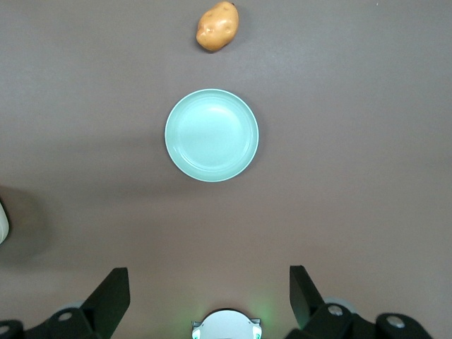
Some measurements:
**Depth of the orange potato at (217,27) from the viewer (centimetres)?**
It's about 49.2cm away.

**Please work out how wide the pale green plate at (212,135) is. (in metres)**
Somewhere near 0.199m.

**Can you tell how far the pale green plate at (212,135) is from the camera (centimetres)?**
Roughly 58.9cm from the viewpoint.

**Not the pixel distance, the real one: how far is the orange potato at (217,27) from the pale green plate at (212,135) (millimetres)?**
The distance is about 209mm.

